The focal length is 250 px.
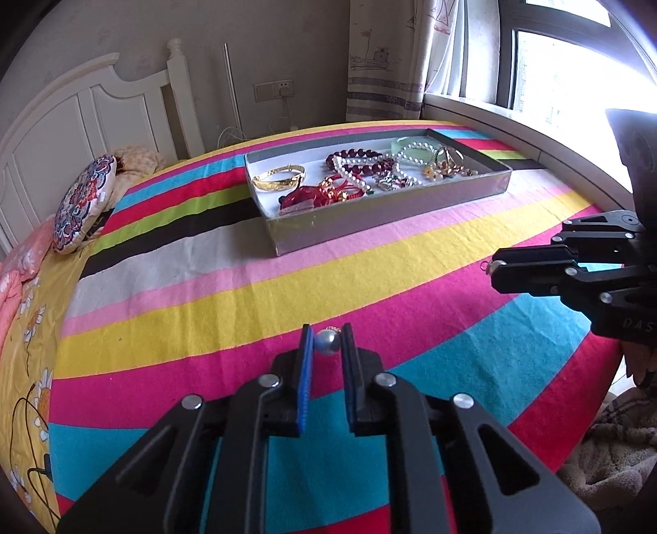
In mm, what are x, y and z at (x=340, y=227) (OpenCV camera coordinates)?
(10, -33, 192)

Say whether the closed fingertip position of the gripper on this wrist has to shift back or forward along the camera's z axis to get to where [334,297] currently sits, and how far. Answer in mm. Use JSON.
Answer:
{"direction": "forward", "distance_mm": 31}

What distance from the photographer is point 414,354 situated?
12.9cm

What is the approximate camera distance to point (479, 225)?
207mm

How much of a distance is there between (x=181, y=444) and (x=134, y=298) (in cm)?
17.6

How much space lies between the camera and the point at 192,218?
24.4cm

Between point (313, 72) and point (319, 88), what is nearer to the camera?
point (313, 72)

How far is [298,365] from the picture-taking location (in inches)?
3.47

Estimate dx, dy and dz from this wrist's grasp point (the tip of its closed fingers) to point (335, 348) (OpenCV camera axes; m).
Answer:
(0.004, 0.004, -0.009)

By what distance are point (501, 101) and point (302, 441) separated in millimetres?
1178

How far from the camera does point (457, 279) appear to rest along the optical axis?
0.164 meters

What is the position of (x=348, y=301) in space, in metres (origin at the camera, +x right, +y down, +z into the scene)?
(0.013, 0.020, 0.157)

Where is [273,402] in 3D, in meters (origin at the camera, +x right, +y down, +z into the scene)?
(-0.017, 0.042, 0.072)

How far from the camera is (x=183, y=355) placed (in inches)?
5.26

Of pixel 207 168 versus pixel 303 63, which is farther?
pixel 303 63

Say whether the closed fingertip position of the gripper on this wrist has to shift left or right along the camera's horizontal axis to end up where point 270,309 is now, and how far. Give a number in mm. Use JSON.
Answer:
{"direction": "left", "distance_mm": 36}

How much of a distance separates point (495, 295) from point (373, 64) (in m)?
0.895

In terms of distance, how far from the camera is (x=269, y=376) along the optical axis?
79 mm

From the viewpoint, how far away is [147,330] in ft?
0.479

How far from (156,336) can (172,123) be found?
1.045 metres

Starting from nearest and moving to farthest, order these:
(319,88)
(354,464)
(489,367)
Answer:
(354,464) → (489,367) → (319,88)

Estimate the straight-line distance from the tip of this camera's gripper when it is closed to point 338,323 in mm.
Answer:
18

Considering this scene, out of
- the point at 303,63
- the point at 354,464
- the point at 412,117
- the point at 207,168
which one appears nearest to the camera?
the point at 354,464

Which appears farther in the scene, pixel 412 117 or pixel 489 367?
pixel 412 117

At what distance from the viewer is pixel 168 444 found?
0.049m

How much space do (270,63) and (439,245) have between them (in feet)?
3.568

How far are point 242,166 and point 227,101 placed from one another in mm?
805
